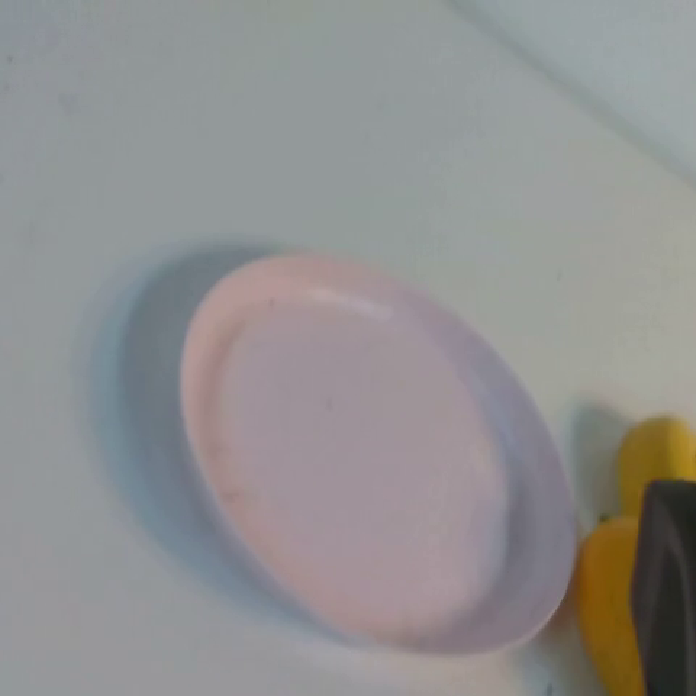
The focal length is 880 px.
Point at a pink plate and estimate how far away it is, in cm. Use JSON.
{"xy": [374, 453], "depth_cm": 36.4}
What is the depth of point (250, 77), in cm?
47.3
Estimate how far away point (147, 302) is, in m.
0.338
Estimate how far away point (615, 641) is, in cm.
34.6
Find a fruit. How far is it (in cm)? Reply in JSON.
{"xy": [661, 448], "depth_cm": 42.2}
